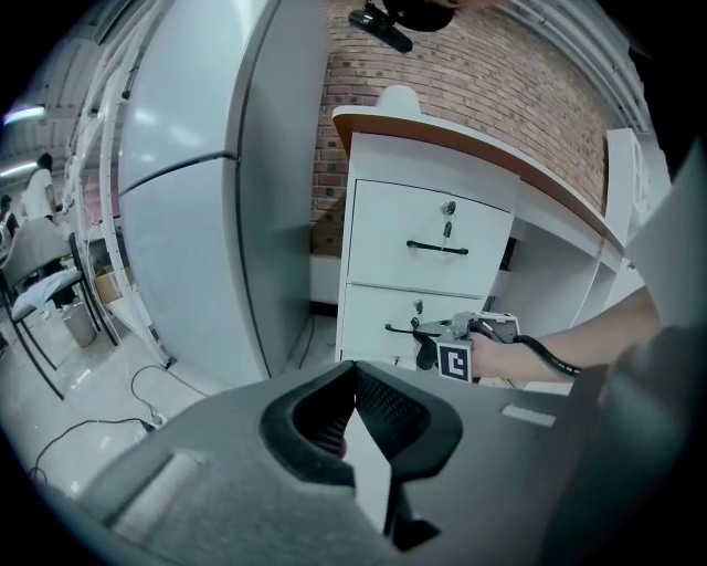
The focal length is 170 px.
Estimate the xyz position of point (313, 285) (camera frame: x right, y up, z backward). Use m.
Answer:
(-0.226, -0.018, -0.883)

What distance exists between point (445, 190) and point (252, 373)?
61.9 cm

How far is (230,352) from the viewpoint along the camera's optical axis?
0.361m

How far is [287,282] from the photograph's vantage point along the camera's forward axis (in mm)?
571

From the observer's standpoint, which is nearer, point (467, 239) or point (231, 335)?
point (467, 239)

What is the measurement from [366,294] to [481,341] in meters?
0.211

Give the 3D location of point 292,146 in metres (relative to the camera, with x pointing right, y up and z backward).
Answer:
(-0.194, 0.419, -0.416)

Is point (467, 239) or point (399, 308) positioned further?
point (399, 308)

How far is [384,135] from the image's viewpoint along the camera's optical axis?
217mm

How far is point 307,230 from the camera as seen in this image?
0.726m

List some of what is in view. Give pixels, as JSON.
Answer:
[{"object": "brick wall", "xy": [465, 66]}]

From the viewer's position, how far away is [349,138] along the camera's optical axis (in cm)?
24.5

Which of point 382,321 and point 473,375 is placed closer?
point 473,375

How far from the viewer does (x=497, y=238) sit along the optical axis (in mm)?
260

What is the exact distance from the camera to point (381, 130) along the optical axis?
8.10 inches

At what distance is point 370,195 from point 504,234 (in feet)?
0.881

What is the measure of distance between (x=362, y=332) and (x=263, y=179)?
42.1cm

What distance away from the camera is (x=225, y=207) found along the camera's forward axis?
22.6cm
